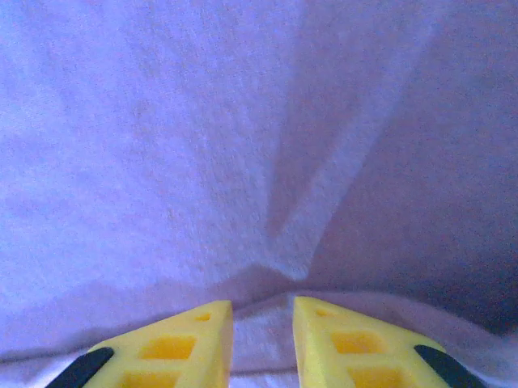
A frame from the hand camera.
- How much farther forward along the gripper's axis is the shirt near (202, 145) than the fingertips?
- Approx. 23 mm.
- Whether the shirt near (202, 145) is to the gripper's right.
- No
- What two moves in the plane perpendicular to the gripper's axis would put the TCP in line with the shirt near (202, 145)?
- 18 mm left and 44 mm up.
